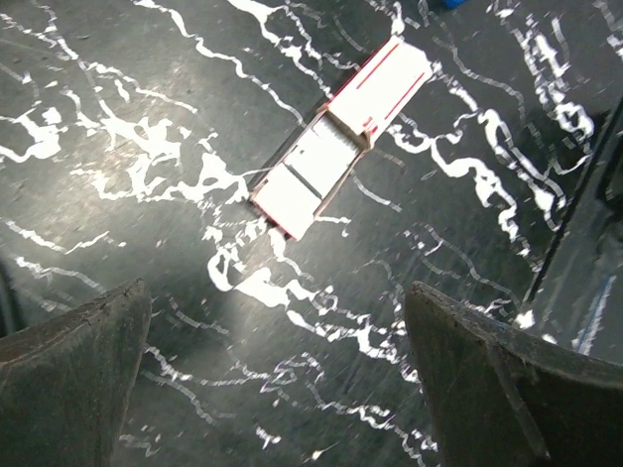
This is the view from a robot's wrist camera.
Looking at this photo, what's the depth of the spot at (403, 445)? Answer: About 28.0 centimeters
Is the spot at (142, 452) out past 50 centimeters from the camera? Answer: No
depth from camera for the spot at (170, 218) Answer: About 22.1 centimeters
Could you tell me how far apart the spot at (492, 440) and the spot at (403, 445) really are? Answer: About 21.2 centimeters
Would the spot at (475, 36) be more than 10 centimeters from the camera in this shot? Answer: Yes
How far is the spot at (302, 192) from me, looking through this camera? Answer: About 24.2 centimeters
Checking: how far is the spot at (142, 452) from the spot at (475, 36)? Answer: About 34.3 centimeters
